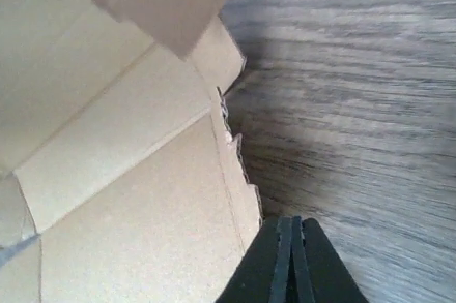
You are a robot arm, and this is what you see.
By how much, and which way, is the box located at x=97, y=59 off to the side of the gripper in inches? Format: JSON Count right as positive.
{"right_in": -4.6}
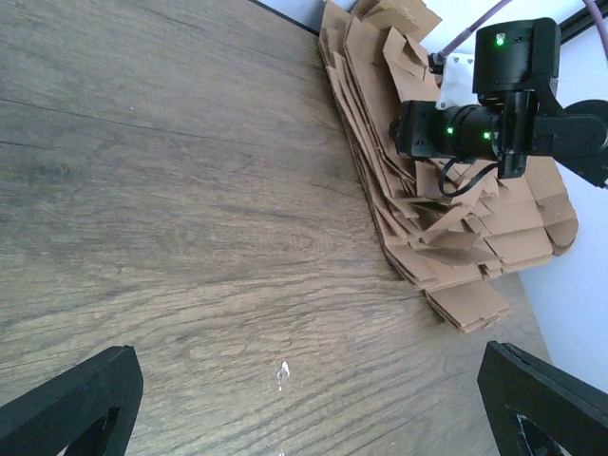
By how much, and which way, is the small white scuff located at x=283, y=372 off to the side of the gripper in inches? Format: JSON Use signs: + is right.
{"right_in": -0.8}
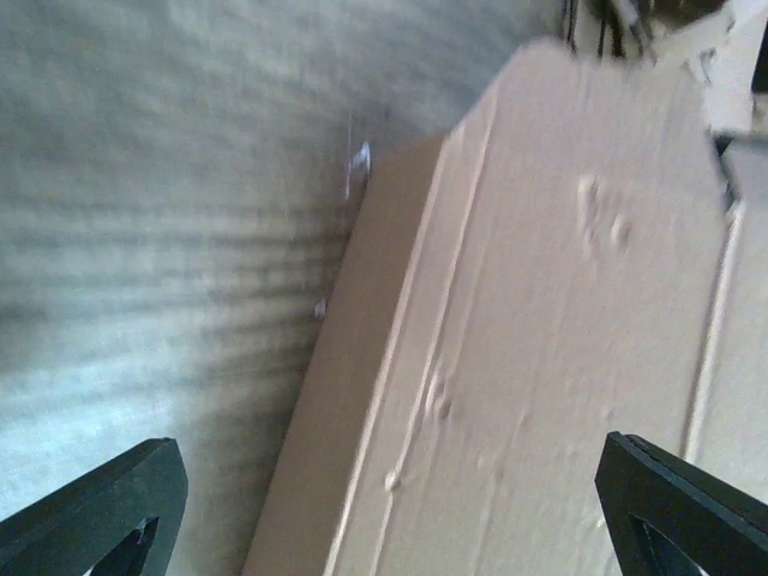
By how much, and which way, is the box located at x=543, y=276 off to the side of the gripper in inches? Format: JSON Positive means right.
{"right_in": 1.8}
